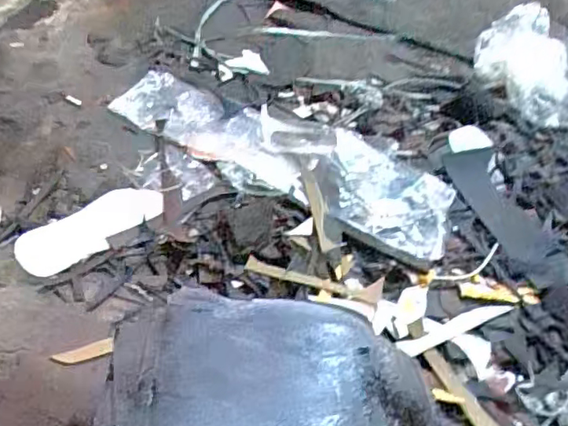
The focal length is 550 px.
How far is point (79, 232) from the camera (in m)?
0.752
